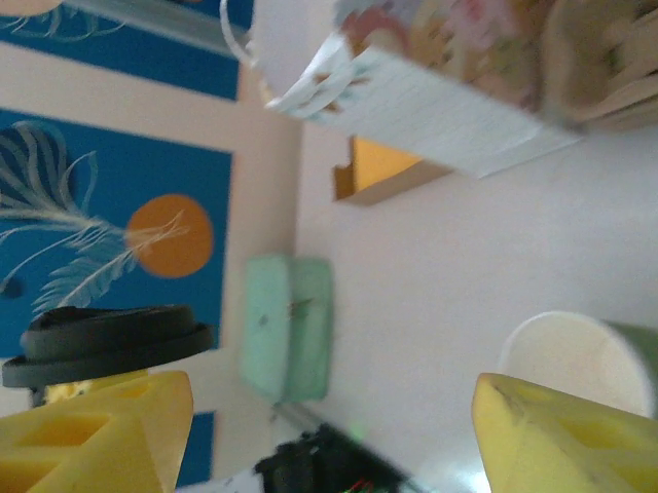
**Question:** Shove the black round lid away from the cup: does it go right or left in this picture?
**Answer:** left

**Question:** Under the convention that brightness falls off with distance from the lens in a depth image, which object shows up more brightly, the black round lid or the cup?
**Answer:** the black round lid

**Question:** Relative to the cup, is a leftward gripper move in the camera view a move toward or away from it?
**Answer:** away from

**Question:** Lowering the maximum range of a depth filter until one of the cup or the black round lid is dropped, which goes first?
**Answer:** the cup

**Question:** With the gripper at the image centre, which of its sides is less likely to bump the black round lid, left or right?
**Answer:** right

